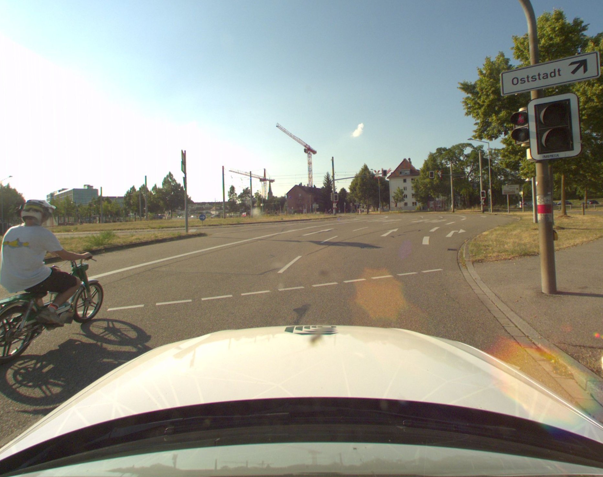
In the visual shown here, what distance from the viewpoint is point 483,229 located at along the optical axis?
17.6m

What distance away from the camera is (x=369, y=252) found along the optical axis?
10.5 metres

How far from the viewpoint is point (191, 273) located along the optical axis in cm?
781

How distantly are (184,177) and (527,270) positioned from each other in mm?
17397

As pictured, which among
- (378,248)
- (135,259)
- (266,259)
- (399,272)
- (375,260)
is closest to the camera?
(399,272)

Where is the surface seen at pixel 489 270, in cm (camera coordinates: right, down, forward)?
(424, 69, 714)

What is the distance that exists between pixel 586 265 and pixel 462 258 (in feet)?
8.14

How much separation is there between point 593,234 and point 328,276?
458 inches

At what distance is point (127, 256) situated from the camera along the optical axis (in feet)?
36.6

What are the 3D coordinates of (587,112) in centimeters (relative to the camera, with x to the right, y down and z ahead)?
(1060, -461, 1111)

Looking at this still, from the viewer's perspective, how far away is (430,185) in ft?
185

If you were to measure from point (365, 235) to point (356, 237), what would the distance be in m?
1.07

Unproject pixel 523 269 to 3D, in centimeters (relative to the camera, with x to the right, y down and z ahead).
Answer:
(494, 65, 703)

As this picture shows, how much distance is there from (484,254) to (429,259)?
1517 millimetres

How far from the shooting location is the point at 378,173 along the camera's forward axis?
147 ft

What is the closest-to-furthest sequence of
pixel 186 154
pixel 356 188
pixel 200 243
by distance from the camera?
pixel 200 243 < pixel 186 154 < pixel 356 188

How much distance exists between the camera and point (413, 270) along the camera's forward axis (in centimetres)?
747

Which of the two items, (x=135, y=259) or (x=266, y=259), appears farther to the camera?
(x=135, y=259)

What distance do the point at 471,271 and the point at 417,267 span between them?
1.19 metres

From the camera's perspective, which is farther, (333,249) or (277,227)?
(277,227)

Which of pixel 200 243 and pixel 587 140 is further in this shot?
pixel 587 140

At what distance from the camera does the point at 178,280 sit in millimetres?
7022

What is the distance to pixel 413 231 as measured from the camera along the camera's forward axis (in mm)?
17796
